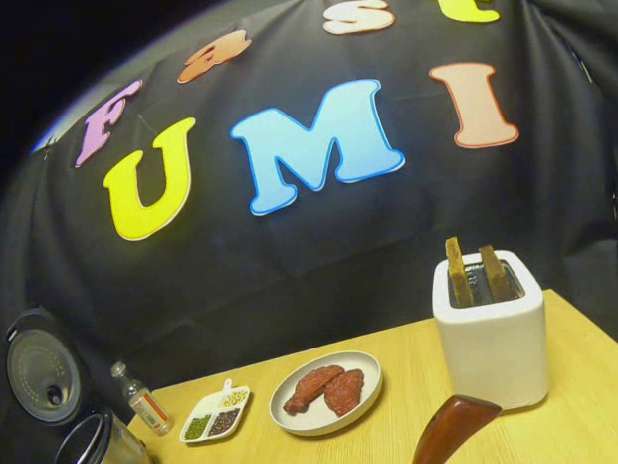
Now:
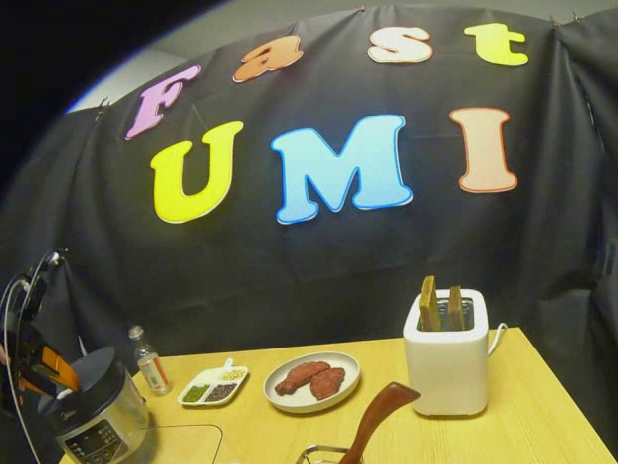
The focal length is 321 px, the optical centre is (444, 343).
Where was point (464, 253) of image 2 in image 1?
[473, 216]
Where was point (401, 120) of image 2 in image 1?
[375, 84]
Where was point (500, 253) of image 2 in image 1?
[512, 211]
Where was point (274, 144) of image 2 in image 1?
[233, 132]
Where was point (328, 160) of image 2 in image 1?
[299, 137]
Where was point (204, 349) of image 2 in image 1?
[198, 374]
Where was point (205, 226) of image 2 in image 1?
[172, 236]
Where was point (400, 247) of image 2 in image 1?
[399, 219]
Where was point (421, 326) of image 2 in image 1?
[455, 301]
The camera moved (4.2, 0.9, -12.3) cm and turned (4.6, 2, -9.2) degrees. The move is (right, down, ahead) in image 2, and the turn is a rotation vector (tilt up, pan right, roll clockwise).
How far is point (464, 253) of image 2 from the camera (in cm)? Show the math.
In image 1: (473, 216)
Lens distortion: too large to triangulate
Estimated depth: about 91.9 cm
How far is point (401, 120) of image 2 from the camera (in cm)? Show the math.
In image 1: (375, 84)
Lens distortion: too large to triangulate
Estimated depth: about 69.2 cm
